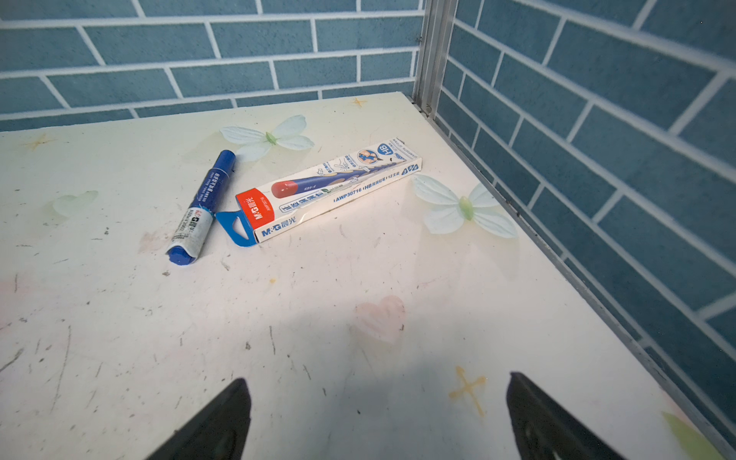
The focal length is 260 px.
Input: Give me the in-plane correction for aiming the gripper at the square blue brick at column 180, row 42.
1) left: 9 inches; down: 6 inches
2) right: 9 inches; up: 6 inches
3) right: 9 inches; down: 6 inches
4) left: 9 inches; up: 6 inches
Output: 4
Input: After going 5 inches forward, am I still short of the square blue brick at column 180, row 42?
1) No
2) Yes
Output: 2
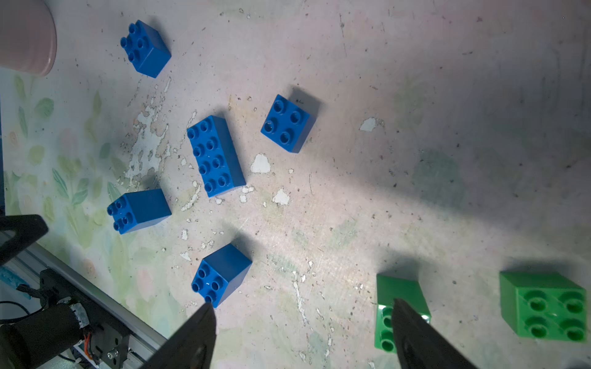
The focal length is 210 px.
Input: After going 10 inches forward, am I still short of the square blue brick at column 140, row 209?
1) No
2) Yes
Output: 1
